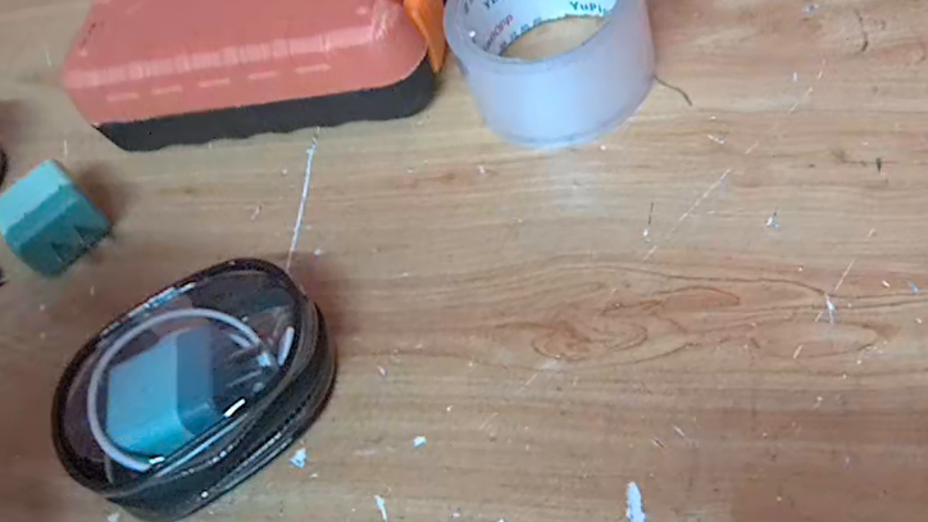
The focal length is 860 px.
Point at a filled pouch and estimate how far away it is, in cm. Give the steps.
Location: (191, 387)
Edges: (131, 310), (256, 472)
Size in the image = sqrt((256 - 131)^2 + (472 - 310)^2) = 205 px
Real size: about 8.4 cm
Distance = focal length * real size / size in the image = 860 * 8.4 / 205 = 35.2 cm
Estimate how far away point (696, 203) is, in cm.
36.5
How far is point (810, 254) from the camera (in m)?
0.338
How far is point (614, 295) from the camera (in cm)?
34.8
